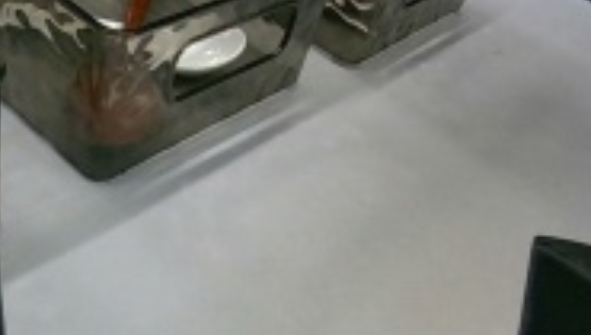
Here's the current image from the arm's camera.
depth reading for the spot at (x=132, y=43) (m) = 0.257
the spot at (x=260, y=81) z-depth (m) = 0.358
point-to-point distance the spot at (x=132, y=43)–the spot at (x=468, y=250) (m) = 0.182
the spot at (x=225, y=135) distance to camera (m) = 0.345
